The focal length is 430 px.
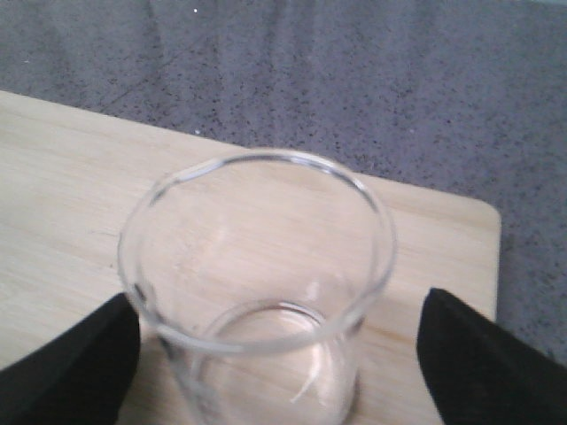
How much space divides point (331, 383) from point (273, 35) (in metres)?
0.299

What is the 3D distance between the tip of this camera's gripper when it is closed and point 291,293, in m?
0.024

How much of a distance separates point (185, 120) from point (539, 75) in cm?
23.7

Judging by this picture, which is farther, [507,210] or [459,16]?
[459,16]

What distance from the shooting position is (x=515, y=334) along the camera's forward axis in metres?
0.151

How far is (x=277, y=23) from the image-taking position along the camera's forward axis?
0.373 metres

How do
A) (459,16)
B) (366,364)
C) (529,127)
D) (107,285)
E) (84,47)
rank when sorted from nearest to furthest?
(366,364) → (107,285) → (529,127) → (84,47) → (459,16)

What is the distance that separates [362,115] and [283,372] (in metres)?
0.176

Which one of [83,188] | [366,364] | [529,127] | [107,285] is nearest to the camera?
[366,364]

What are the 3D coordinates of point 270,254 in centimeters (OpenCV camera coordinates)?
(-0.6, 1.8, 15.4)

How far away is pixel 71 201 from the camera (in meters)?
0.176

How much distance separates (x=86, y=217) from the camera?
16.9 cm

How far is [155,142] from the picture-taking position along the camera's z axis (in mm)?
206

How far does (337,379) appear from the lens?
0.395 feet

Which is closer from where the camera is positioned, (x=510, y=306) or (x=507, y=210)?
(x=510, y=306)

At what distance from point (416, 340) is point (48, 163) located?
16.9 cm

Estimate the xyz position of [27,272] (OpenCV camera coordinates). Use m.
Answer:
(-0.089, 0.024, 0.149)

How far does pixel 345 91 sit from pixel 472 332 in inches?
8.45

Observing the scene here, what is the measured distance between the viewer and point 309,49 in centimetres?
33.3

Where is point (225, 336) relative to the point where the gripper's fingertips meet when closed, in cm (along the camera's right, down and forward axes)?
(-1.9, 0.8, 1.3)

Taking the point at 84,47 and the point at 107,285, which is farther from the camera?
the point at 84,47

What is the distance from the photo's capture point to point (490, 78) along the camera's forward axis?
0.967 feet

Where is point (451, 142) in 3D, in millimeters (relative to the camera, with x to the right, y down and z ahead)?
(90, -33, 238)

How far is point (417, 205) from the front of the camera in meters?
0.172

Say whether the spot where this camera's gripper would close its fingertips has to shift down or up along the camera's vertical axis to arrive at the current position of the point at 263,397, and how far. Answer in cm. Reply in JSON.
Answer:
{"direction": "down", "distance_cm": 2.0}

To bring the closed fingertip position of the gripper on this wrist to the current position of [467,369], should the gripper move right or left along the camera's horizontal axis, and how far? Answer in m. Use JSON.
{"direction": "right", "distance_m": 0.038}
